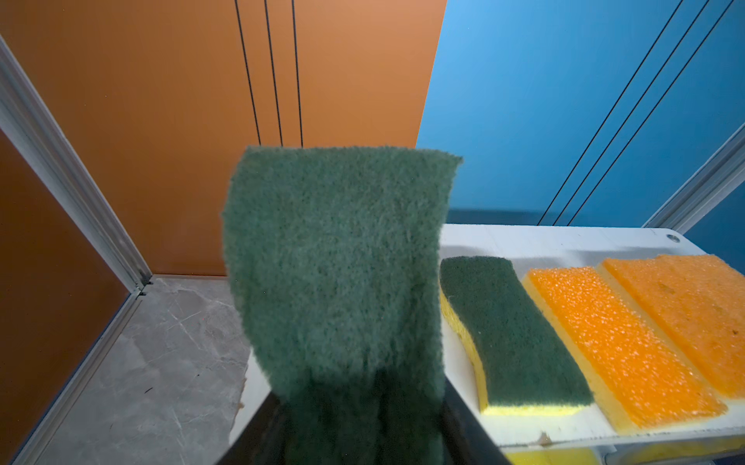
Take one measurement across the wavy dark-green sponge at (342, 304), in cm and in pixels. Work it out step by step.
Physical size ~ 6.3 cm
Edge pixels: (235, 298), (439, 311)
Size in pixels = sqrt((439 - 235)**2 + (311 - 298)**2) = 204 px
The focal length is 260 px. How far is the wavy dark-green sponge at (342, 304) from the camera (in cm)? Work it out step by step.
Depth = focal length * physical size / size in pixels = 260 * 6.3 / 204 = 8.0 cm
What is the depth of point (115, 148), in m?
0.456
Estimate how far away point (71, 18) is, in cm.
34.3
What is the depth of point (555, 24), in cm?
36.7
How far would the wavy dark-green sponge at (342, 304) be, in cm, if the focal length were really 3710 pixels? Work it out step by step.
Depth = focal length * physical size / size in pixels = 3710 * 6.3 / 204 = 114.6 cm
